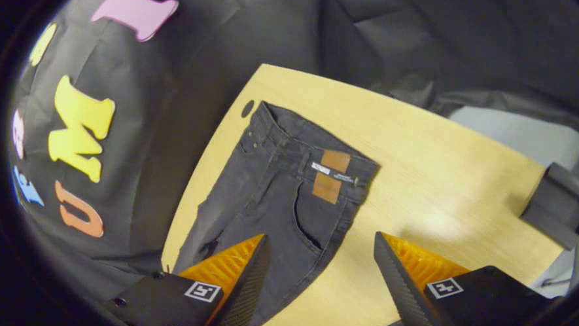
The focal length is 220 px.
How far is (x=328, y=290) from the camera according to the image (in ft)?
0.627

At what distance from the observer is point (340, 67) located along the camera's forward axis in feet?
2.349

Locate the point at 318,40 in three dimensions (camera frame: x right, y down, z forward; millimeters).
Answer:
(84, -476, 605)

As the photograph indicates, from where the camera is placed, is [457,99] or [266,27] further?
[457,99]

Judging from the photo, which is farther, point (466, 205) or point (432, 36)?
point (432, 36)

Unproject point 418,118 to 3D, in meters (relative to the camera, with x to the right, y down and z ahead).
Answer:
(0.134, -0.052, 0.186)

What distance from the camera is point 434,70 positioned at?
65.6 centimetres

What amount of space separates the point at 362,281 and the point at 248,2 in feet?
2.599

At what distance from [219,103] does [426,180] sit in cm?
64.5

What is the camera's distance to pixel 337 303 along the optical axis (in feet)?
0.574

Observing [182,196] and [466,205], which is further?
[182,196]

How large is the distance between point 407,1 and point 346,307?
0.885 m

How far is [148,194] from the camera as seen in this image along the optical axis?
2.178 ft

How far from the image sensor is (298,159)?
0.976 feet

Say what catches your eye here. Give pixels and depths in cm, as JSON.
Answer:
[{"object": "pale yellow wood-grain table", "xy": [443, 172], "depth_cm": 15.3}]

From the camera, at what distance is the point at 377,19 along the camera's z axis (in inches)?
21.74

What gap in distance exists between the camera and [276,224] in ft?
0.947

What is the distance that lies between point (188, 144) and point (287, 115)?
0.469 m
